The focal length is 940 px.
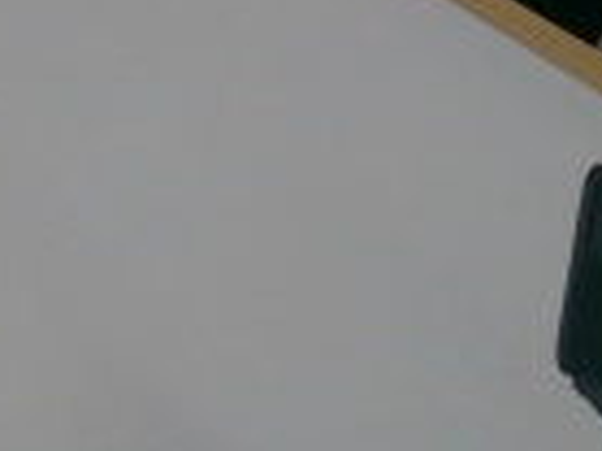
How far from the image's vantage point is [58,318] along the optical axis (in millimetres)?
224

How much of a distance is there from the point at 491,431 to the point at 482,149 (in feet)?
0.440

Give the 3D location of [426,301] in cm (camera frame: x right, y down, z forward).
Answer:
(3.4, 2.1, 28.7)

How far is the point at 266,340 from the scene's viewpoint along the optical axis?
0.815 ft

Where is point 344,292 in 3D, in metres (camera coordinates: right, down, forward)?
(0.011, 0.018, 0.276)

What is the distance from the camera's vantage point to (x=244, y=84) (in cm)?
33.6

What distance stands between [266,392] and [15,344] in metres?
0.062

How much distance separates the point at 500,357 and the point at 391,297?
33mm

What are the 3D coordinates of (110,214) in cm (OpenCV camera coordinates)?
(-5.3, -0.3, 25.8)

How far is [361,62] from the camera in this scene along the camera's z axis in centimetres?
38.0

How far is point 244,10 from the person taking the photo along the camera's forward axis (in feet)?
1.233

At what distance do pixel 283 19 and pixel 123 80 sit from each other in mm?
96

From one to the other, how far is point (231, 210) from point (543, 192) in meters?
0.129

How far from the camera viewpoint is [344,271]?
282 millimetres

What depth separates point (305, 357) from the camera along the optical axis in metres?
0.250

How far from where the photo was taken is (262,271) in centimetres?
26.7

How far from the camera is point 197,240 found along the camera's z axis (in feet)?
0.869
